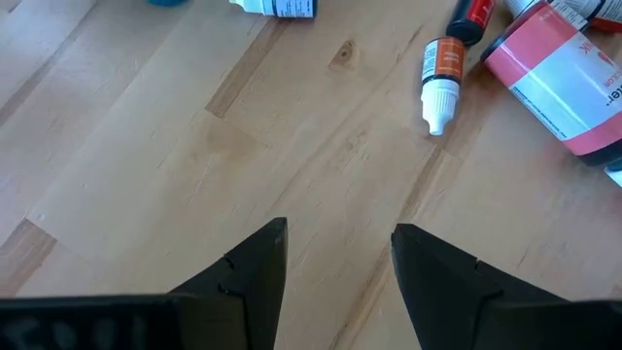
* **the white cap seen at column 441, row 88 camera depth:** 15 cm
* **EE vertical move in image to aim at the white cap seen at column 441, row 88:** up
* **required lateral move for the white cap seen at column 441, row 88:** right
